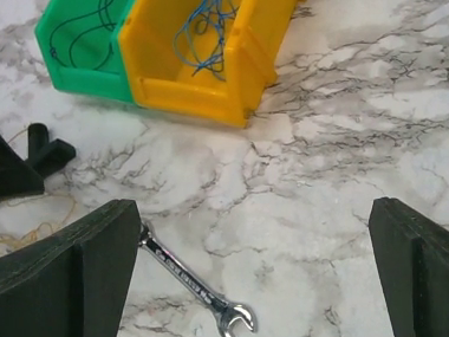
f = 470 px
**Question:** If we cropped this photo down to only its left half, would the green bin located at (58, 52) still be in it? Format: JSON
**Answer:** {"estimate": "yes"}

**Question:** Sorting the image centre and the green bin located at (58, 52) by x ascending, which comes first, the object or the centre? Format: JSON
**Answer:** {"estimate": "the object"}

